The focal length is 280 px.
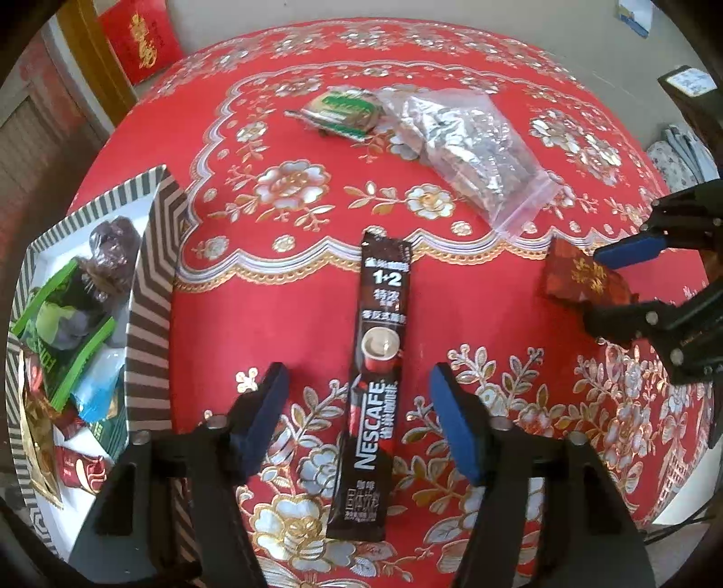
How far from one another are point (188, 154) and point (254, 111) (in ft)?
0.234

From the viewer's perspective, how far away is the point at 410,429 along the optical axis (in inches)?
4.51

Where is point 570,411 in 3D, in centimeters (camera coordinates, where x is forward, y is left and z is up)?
(11.2, -11.8, -6.3)

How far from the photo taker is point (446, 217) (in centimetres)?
15.4

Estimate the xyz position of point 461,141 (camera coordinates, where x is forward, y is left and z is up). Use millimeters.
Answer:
(139, -62, 94)

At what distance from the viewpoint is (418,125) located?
0.149 metres

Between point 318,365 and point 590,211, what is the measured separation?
236 millimetres

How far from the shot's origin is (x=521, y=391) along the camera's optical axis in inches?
4.67

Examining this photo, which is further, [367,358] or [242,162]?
[242,162]

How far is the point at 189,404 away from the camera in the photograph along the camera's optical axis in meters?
0.117

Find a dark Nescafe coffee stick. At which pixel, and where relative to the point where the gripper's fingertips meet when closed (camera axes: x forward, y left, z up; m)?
(377, 375), offset (-0.017, -0.008, 0.003)

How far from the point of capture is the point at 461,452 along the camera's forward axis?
0.243ft

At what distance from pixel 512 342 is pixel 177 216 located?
210 millimetres

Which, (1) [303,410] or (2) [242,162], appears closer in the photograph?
(1) [303,410]

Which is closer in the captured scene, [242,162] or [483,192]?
[483,192]

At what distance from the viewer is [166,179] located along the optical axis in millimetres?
129

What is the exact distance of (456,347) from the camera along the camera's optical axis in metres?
0.128

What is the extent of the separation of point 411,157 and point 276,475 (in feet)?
0.672

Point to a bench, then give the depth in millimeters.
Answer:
[289,289], 138 millimeters
